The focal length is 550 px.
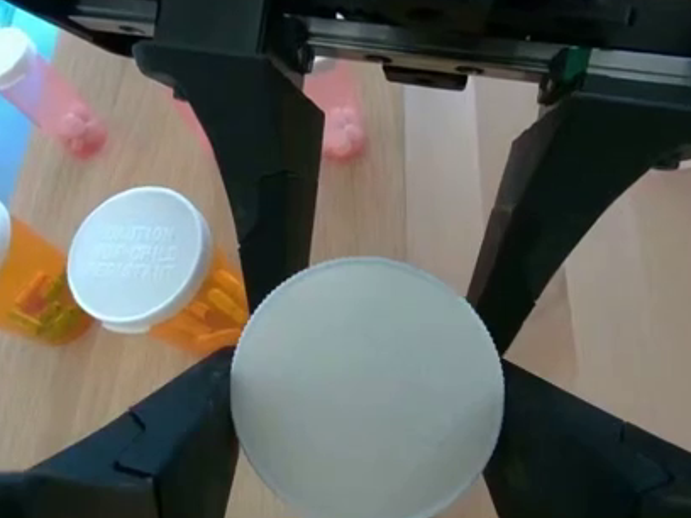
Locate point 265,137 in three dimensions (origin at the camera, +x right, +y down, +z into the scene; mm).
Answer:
(-18, -27, 121)

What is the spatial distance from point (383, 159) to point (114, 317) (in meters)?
0.138

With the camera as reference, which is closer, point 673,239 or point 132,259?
point 132,259

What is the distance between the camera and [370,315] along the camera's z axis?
0.104m

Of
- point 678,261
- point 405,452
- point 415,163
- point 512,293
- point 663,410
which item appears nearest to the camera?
point 405,452

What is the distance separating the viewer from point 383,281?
0.347ft

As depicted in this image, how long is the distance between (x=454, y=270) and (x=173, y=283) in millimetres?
242

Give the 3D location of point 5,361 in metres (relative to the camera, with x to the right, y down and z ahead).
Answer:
(-0.154, 0.046, 0.237)

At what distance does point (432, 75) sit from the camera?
0.137 metres

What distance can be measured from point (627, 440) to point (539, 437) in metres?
0.011

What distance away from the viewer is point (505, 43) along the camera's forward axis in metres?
0.119

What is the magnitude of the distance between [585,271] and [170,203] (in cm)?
27.5

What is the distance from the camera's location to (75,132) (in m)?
0.269

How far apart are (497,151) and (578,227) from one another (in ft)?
1.000

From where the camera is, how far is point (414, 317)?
0.341 feet

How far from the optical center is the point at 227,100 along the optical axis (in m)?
0.116

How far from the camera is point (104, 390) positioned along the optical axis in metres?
0.223

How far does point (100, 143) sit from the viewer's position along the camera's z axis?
0.281 m

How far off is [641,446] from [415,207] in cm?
33.7

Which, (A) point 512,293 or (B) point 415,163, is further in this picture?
(B) point 415,163

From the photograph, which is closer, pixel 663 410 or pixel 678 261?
pixel 663 410

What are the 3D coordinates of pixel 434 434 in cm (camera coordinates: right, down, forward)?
(1.6, 3.2, 10.0)

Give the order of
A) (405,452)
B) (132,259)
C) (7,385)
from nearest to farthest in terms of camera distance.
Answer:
(405,452)
(132,259)
(7,385)
